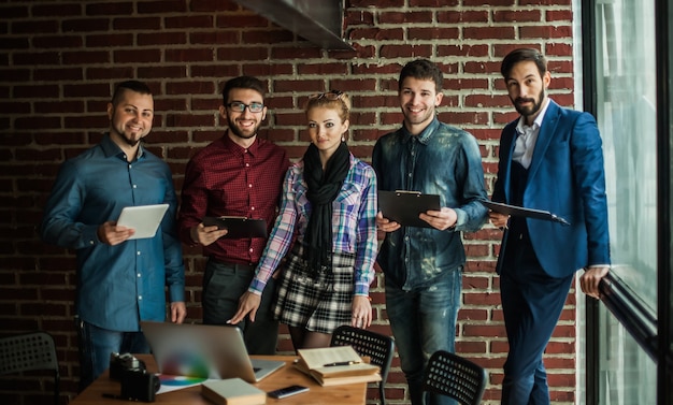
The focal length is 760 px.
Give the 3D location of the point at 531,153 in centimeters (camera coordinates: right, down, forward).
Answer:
(78, -20, 303)

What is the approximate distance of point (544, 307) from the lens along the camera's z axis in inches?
119

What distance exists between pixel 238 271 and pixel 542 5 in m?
2.07

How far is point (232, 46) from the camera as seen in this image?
4074 mm

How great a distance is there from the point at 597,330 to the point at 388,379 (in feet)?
3.77

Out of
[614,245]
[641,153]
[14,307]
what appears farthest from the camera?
[14,307]

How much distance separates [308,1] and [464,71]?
1302 mm

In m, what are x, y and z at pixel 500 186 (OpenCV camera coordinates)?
(0.69, -0.07, 3.17)

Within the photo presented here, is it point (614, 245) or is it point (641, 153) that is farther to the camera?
point (614, 245)

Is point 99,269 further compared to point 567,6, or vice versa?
point 567,6

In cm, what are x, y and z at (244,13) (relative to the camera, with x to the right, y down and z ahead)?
(-49, -101, 405)

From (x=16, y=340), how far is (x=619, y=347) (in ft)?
8.44

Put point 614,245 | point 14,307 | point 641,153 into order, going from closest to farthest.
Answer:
point 641,153 < point 614,245 < point 14,307

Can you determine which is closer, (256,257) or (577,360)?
(256,257)

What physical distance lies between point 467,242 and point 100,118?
2117mm

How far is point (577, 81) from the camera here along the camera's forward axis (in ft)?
13.0

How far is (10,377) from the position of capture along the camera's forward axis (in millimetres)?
4324

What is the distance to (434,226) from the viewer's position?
3.04 metres

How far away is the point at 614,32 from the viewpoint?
3361 mm

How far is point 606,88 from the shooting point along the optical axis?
142 inches

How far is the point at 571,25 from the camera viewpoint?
3887 mm

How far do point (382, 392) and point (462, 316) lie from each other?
1.35 metres

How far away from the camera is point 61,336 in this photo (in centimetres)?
428
